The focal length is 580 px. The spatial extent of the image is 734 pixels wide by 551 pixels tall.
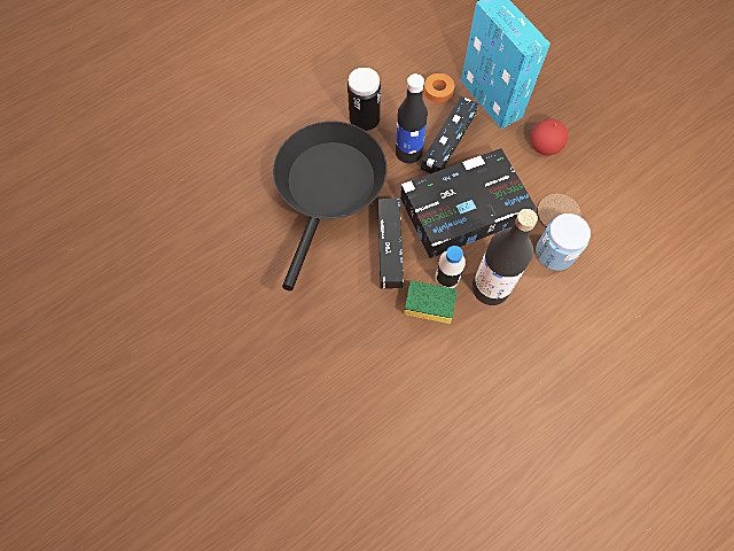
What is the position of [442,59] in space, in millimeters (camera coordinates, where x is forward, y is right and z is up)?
(1389, 179, 515)

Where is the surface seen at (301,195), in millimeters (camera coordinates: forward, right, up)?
(1250, -141, 171)

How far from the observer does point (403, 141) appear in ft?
3.99

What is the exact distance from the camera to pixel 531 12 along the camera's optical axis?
1.44 metres

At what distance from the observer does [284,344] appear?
3.712 feet

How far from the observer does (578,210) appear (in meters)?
1.23

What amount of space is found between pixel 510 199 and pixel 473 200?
0.08 meters

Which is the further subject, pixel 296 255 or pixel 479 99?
pixel 479 99

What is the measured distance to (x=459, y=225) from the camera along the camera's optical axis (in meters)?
1.16

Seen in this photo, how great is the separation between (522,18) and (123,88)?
90.5 cm

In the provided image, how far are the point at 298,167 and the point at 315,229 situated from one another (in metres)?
0.18

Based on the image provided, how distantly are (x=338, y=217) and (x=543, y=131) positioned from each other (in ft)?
1.54

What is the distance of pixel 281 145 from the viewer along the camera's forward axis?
1.30 m

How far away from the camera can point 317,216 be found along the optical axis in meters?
1.20

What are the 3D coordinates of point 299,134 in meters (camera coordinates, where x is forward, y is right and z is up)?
(1.268, -0.146, 0.305)

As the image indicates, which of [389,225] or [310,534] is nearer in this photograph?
[310,534]

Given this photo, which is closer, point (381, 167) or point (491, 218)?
point (491, 218)

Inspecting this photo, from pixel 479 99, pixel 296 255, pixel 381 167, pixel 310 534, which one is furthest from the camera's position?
pixel 479 99

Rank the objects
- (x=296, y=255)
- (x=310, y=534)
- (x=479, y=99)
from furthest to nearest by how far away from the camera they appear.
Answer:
1. (x=479, y=99)
2. (x=296, y=255)
3. (x=310, y=534)

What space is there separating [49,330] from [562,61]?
4.166 feet

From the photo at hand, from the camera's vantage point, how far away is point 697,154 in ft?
4.21

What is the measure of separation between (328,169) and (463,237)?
33.6 cm

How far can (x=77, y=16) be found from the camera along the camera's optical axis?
1.45 m
